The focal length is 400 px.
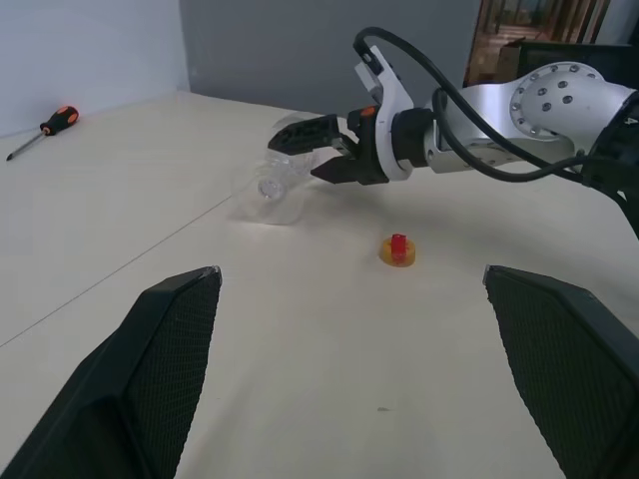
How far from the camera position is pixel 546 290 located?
7.8cm

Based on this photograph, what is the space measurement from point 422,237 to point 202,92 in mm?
666

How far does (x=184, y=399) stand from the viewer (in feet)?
0.253

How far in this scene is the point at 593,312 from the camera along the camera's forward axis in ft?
0.229

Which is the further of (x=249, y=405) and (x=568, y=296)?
(x=249, y=405)

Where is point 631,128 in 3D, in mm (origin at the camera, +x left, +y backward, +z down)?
(-193, -239, -70)

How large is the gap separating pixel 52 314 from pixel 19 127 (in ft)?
1.493

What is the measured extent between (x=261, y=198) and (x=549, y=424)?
1.192ft

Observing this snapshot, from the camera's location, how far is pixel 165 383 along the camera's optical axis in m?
0.069

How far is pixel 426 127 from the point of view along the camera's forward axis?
0.990 feet

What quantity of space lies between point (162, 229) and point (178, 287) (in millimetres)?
307

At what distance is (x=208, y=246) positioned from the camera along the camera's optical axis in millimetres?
341

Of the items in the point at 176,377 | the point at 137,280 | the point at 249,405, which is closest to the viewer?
the point at 176,377

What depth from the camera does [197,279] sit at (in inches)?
3.51

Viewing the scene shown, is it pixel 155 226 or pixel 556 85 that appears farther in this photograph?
pixel 155 226

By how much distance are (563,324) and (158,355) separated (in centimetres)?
7.3

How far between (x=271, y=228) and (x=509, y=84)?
0.225 meters

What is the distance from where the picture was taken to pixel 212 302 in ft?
0.320

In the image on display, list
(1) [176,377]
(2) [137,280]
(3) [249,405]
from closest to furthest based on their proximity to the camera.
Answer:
(1) [176,377] < (3) [249,405] < (2) [137,280]

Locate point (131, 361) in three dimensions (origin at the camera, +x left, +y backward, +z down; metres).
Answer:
(0.030, -0.061, 0.019)

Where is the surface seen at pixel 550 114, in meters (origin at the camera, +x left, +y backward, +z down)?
(-0.155, -0.260, -0.085)

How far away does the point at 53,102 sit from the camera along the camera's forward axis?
1.956 feet

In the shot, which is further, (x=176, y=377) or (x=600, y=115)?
(x=600, y=115)
